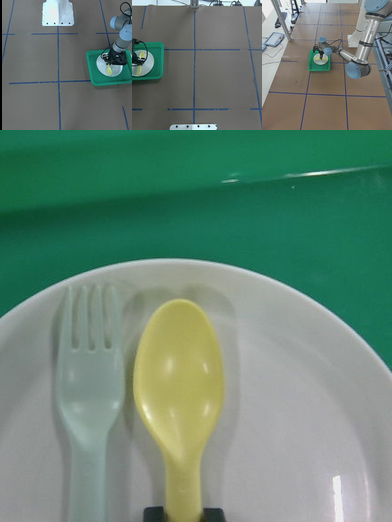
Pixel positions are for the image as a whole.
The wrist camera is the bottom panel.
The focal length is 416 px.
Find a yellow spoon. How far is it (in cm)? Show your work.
Pixel: (178, 378)
Endpoints: (136, 410), (222, 410)
Apparent span = 222 - 136 = 86 px
Actual span: about 3.1 cm
Distance = focal length * actual span / apparent span = 416 * 3.1 / 86 = 15.0 cm
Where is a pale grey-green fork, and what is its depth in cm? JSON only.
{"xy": [89, 389], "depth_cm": 15.2}
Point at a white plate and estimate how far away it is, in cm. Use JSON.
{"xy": [297, 432], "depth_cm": 15.5}
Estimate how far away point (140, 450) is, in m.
0.154
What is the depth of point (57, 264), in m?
0.166
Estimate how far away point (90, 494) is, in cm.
15.0
